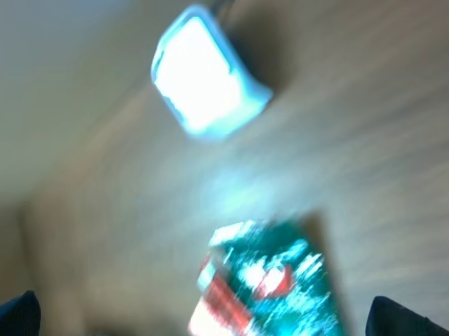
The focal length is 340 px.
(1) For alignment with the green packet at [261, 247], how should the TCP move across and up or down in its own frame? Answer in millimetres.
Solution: 72 mm to the right, 178 mm down.
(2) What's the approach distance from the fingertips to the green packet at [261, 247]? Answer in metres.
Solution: 0.290 m.
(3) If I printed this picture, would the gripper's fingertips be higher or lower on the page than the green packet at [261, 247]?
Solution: Lower.
